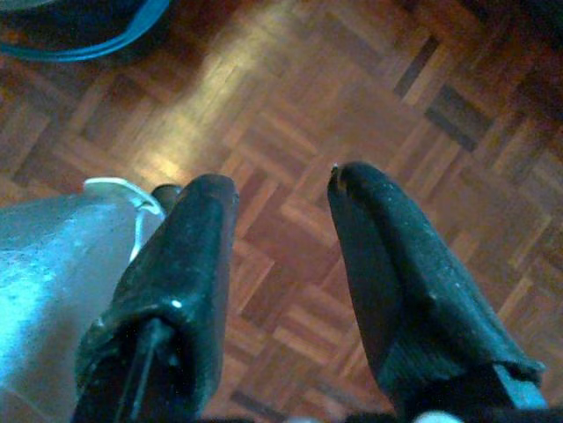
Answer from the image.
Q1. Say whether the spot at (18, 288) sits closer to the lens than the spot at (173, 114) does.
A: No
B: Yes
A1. B

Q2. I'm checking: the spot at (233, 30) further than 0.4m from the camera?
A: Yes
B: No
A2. A

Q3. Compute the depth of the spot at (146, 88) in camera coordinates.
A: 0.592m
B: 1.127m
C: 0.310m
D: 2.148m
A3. A

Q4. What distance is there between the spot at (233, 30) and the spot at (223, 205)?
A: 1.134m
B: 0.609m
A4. B

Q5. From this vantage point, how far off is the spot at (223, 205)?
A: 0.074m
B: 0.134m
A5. A

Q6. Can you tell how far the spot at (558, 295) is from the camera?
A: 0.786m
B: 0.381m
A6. A

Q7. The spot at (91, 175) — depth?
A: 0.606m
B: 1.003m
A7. A

